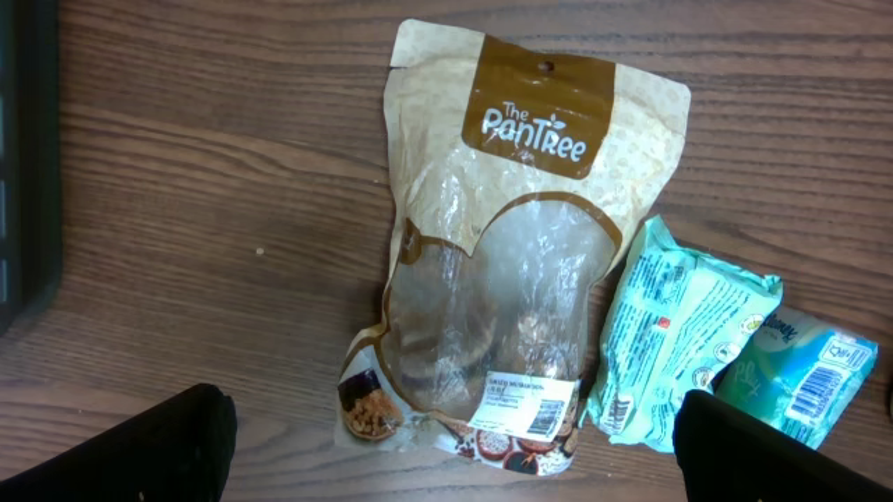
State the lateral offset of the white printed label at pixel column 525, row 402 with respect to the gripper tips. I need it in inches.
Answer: It comes to 1.6 inches to the right.
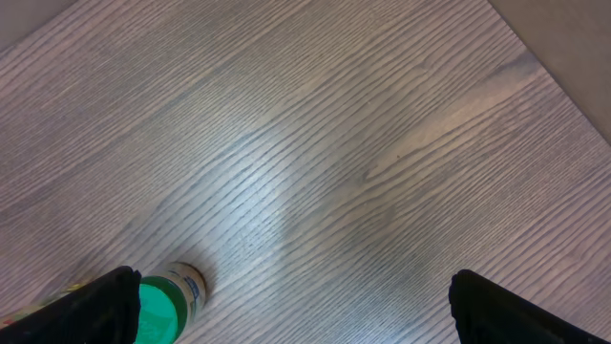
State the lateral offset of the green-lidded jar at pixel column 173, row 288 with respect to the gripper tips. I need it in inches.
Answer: It comes to 4.6 inches to the left.
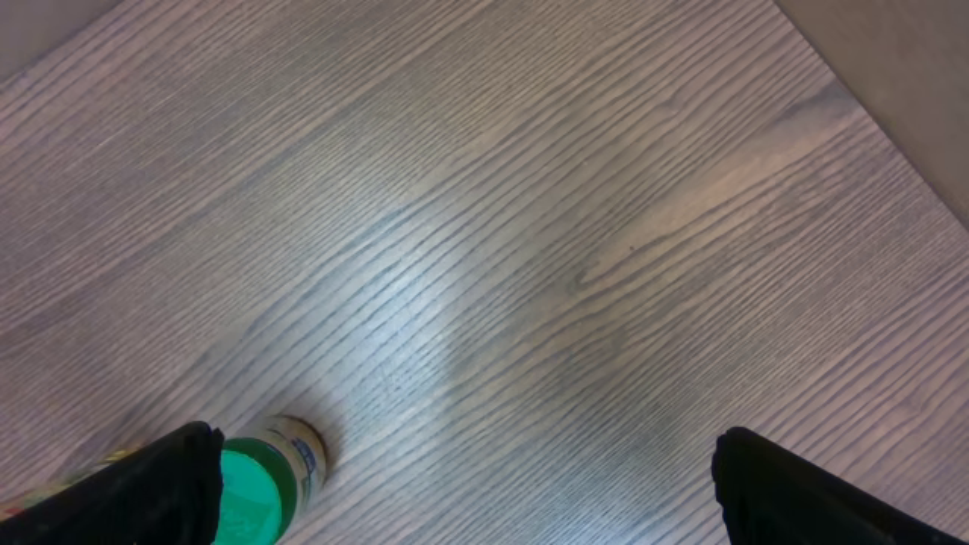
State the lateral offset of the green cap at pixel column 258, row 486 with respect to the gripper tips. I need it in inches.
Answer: It comes to 4.7 inches to the left.
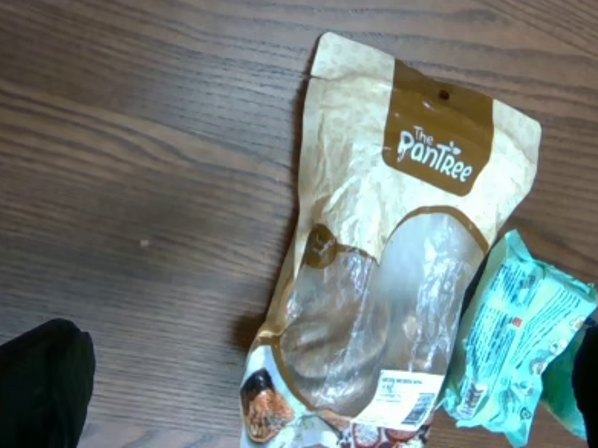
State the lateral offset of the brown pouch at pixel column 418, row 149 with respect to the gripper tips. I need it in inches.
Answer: It comes to 1.9 inches to the right.
